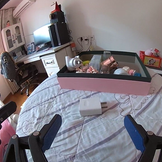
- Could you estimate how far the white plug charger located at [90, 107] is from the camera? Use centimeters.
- 18.7 cm or so.
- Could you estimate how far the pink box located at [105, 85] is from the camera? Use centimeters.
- 23.2 cm or so.
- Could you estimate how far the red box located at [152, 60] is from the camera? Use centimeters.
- 93.9 cm or so.
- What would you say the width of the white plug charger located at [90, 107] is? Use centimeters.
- I'd say 4.3 cm.
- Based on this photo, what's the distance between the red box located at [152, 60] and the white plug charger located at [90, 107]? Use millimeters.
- Somewhere around 1232 mm.
